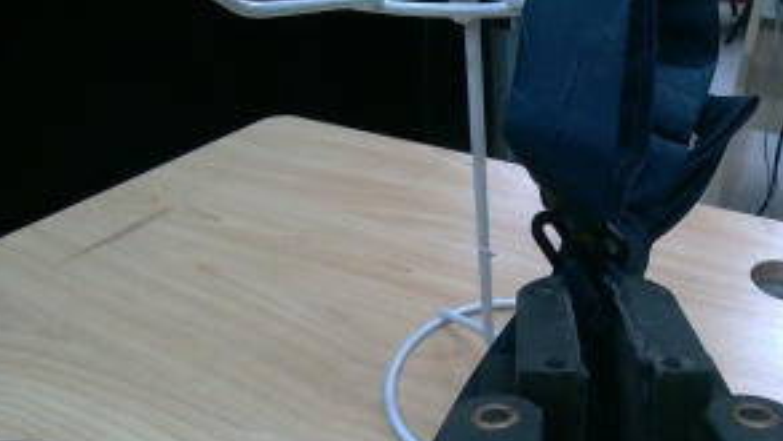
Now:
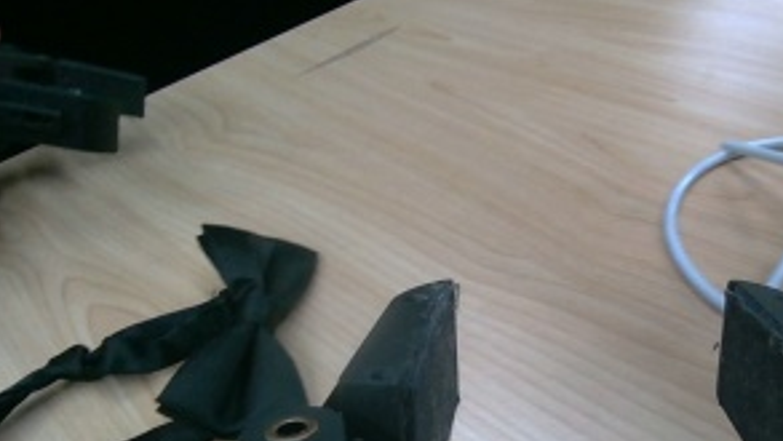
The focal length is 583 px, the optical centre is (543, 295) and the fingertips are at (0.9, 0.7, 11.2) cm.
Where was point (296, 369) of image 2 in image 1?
out of view
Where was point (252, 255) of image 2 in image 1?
out of view
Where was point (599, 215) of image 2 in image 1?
[334, 383]
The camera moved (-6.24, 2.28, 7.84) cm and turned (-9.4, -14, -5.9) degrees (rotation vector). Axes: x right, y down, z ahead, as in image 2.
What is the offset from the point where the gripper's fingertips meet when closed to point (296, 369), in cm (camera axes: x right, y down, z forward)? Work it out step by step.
Same point in image 1: out of view, so can't triangulate
Estimated depth ≈ 20.8 cm
Right of the camera = (x − centre x) × depth / focal length = (296 − 543) × 20.8 / 583 = -8.8 cm
Down from the camera = (y − centre y) × depth / focal length = (369 − 295) × 20.8 / 583 = 2.6 cm
Offset = (right, down, depth) − fingertips = (-8.8, 2.6, 20.8) − (0.9, 0.7, 11.2) = (-9.7, 1.9, 9.6) cm
Would the fingertips close on that exact spot? no
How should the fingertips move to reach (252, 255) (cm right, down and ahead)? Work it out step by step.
Same point in image 1: out of view, so can't triangulate
Estimated depth ≈ 23.8 cm
Right of the camera = (x − centre x) × depth / focal length = (252 − 543) × 23.8 / 583 = -11.9 cm
Down from the camera = (y − centre y) × depth / focal length = (255 − 295) × 23.8 / 583 = -1.6 cm
Offset = (right, down, depth) − fingertips = (-11.9, -1.6, 23.8) − (0.9, 0.7, 11.2) = (-12.8, -2.3, 12.6) cm
Would the fingertips close on that exact spot? no
